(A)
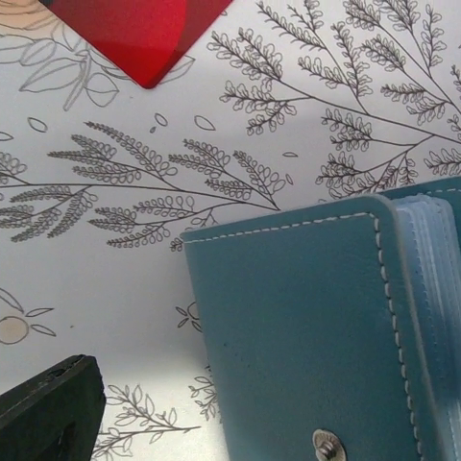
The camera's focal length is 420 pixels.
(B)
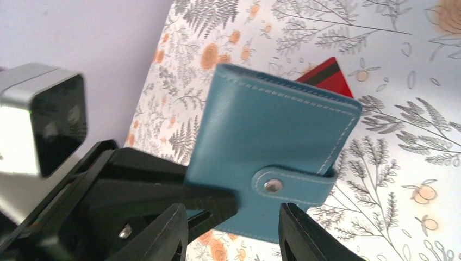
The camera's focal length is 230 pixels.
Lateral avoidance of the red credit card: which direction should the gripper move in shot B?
Left.
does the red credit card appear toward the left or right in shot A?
Left.
